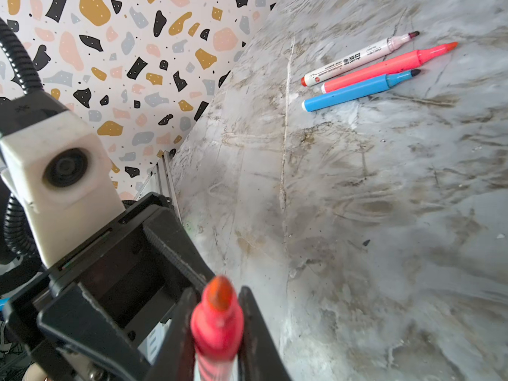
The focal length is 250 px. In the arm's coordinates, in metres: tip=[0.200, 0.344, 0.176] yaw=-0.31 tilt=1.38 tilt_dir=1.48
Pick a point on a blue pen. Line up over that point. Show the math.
Blue pen: at (380, 83)
Where the gripper would land: (391, 359)
Gap right in the picture: about 0.097 m (measured parallel to the ground, though from here the point appears left of the landing spot)
Gap up in the picture: about 0.192 m
Picture right, in the arm's axes = (cos(yaw), sin(yaw)) = (cos(-0.31), sin(-0.31)) = (0.952, -0.305)
Picture up, in the arm's axes = (-sin(yaw), cos(yaw)) = (0.305, 0.952)
Move = gap right * picture right + gap up * picture up = 0.097 * (0.952, -0.305) + 0.192 * (0.305, 0.952) = (0.151, 0.153) m
Goal = tip + move = (0.200, 0.344) + (0.151, 0.153) = (0.351, 0.497) m
Distance to move = sqrt(0.151^2 + 0.153^2) = 0.215 m
Already lined up (within 0.02 m)? 0.215 >= 0.02, so no
